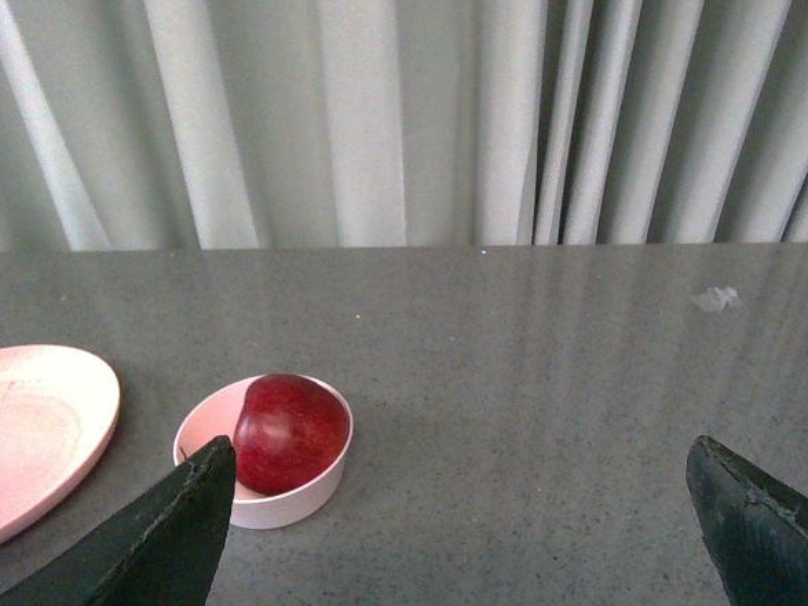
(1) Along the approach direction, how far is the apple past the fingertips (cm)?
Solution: approx. 19.3 cm
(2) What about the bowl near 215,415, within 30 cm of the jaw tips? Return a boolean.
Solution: false
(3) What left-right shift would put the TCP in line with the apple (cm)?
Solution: 8.7 cm left
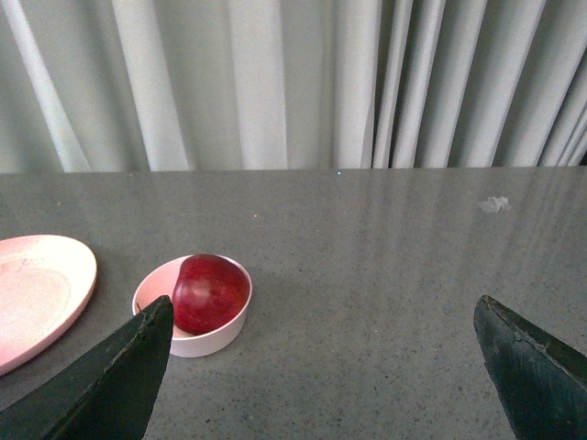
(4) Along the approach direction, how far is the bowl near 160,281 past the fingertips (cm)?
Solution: approx. 25.1 cm
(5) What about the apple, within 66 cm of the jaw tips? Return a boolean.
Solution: true
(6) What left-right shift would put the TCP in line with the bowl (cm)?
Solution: 16.2 cm left
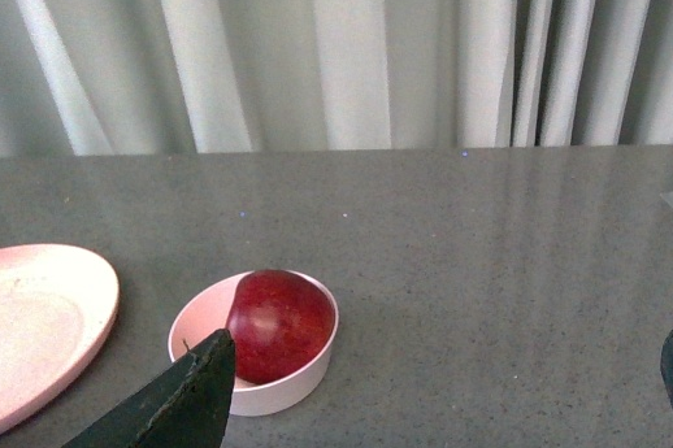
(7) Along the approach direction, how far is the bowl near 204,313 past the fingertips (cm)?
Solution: approx. 24.7 cm
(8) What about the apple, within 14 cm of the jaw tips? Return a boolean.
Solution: false
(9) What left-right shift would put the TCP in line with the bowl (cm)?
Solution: 17.0 cm left
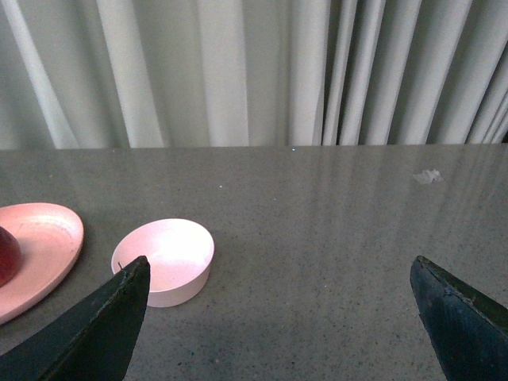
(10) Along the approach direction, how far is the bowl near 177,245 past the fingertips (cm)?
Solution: approx. 27.2 cm
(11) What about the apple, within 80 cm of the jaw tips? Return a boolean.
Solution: true
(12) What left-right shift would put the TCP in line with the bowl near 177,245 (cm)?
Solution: 11.7 cm left
